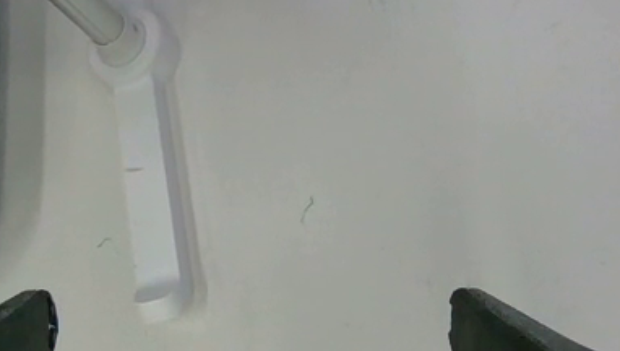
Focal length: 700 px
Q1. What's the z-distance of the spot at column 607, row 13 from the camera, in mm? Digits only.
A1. 413

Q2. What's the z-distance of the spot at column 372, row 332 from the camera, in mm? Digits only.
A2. 385

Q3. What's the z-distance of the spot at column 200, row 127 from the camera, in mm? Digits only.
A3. 453

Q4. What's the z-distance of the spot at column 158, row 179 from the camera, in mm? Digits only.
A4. 426

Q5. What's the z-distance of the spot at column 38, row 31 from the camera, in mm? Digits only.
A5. 516

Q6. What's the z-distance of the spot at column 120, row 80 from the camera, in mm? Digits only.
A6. 454

